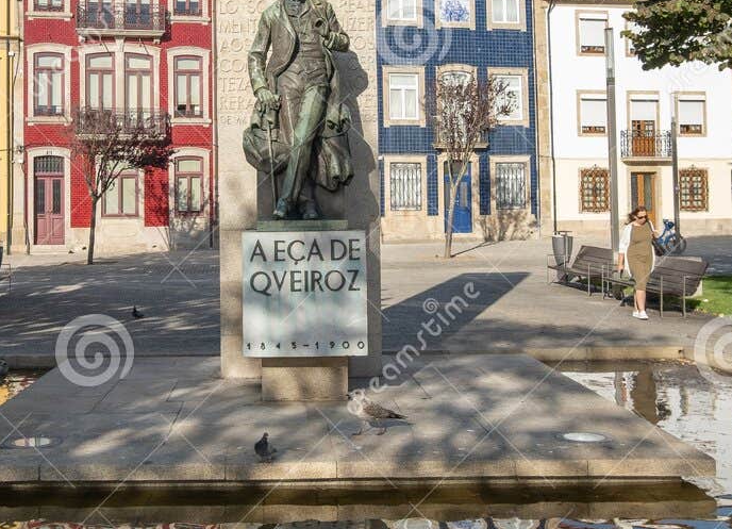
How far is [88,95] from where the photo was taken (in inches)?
1563

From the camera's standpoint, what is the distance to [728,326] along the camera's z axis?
1549cm

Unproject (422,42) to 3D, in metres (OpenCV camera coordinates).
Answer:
(2.53, -10.25, 46.05)

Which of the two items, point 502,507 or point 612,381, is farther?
point 612,381

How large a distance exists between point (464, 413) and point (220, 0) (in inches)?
199

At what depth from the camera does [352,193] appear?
995cm

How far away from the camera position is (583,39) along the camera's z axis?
4806 centimetres

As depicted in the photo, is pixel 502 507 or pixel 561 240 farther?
pixel 561 240

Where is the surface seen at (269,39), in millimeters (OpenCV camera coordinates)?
(-907, -2098, 9186)

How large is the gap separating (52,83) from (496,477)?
3617 centimetres

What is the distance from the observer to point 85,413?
842 cm

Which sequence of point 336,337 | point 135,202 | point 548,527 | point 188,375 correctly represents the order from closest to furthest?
point 548,527 < point 336,337 < point 188,375 < point 135,202

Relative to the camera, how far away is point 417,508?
6514mm

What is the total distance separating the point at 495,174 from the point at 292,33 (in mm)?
38241

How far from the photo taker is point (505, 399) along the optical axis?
9.11 metres

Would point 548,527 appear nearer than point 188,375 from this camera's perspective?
Yes

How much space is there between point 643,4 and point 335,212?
41.9 feet

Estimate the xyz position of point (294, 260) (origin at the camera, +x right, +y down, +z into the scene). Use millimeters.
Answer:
(-636, -42, 8648)

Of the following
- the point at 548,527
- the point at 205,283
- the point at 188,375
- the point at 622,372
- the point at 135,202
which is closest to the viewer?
the point at 548,527

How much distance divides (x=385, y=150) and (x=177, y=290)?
23.5 m

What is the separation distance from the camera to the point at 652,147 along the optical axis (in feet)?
160

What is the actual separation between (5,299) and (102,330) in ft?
22.4

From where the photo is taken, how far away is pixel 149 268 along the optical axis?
31.1m
